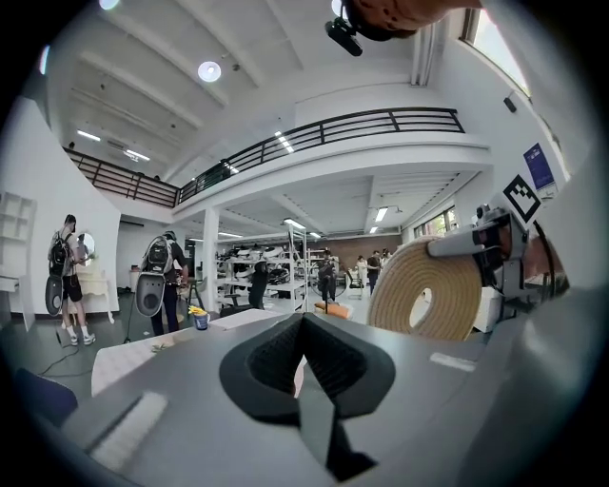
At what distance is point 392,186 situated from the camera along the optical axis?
2.69 meters

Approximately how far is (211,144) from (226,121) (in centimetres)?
89.6

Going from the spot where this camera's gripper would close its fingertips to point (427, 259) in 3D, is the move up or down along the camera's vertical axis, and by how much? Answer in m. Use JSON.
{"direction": "up", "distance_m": 0.029}

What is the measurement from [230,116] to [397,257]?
5734 mm

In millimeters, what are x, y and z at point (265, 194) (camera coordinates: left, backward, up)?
(684, -2488, 869)

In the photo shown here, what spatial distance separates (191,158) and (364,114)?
5668 millimetres

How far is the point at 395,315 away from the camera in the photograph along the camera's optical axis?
180 millimetres

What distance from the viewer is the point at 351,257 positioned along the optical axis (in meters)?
5.55

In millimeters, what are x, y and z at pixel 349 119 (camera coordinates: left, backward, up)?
(-835, -2062, 2232)

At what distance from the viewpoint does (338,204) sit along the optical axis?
12.239 ft

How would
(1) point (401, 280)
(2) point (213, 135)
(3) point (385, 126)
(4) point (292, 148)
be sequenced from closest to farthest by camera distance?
(1) point (401, 280)
(3) point (385, 126)
(4) point (292, 148)
(2) point (213, 135)

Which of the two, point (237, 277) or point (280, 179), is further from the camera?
point (237, 277)

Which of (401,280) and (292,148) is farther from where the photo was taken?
(292,148)

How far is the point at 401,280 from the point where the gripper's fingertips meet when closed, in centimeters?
15.0

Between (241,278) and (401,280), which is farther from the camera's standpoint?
(241,278)

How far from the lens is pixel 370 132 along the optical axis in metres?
1.92

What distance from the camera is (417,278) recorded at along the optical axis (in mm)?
173

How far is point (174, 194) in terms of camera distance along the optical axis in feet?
12.61

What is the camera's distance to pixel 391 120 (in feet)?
5.80

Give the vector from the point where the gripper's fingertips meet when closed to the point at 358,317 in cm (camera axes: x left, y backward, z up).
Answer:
(-129.7, -296.7, -174.5)

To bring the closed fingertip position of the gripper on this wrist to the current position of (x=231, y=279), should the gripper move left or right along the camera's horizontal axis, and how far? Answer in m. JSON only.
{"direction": "left", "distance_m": 1.456}

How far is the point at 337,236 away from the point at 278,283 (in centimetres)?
396.2

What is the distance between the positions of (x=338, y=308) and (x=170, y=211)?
5.78m

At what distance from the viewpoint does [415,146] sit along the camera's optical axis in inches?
57.47

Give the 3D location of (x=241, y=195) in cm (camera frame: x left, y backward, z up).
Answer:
(117.3, -250.4, 88.1)

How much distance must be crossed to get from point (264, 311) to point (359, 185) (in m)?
2.78

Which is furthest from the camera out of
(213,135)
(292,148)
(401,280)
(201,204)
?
(213,135)
